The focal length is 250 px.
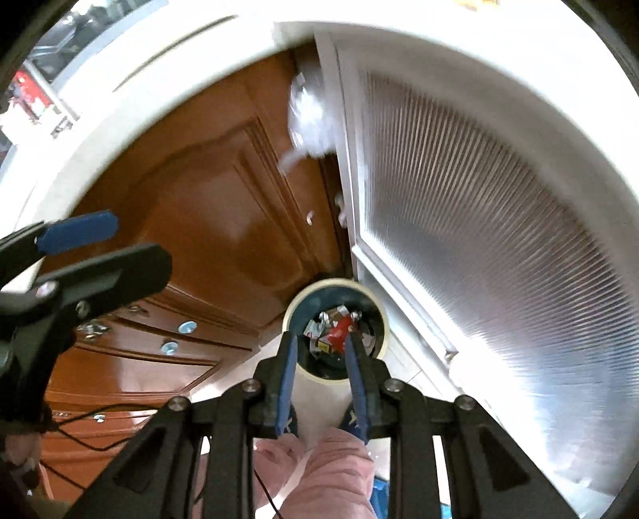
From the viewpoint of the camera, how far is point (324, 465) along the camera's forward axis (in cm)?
40.4

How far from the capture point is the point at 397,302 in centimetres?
36.6

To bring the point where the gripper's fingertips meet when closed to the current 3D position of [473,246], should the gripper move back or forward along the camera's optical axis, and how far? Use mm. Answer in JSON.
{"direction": "forward", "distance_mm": 34}

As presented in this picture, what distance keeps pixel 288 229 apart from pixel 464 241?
0.27 metres

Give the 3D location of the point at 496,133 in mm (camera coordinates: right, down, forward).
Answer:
(88, -70, 82)

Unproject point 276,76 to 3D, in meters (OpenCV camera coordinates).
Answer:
(-0.038, -0.172, 0.157)

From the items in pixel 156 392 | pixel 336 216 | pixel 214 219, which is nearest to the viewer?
pixel 214 219

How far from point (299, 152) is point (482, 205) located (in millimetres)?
177

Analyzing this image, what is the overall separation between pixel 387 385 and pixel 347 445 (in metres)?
0.57

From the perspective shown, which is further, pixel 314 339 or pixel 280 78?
pixel 314 339

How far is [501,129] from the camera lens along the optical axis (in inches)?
3.09

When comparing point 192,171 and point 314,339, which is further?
point 314,339

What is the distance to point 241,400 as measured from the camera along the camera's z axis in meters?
0.07

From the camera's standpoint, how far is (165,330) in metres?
0.35

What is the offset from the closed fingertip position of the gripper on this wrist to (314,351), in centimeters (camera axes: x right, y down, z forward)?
(-1.7, 18.3, 54.0)

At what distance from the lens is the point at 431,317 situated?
0.31m

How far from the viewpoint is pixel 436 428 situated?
0.205 feet

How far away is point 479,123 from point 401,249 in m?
0.21

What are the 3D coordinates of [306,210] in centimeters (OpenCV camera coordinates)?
(-2.0, -9.6, 36.4)

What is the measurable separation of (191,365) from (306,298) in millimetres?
342

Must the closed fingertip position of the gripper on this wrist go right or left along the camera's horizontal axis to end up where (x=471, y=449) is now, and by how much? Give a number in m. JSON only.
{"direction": "right", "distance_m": 0.041}

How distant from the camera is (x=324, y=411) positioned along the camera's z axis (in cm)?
67.1

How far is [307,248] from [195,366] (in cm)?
42.4

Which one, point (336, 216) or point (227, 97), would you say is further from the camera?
point (336, 216)

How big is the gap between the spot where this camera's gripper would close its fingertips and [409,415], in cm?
7.4

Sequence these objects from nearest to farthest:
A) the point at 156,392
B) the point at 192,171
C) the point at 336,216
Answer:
the point at 192,171, the point at 336,216, the point at 156,392

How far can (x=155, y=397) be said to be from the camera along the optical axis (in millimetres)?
511
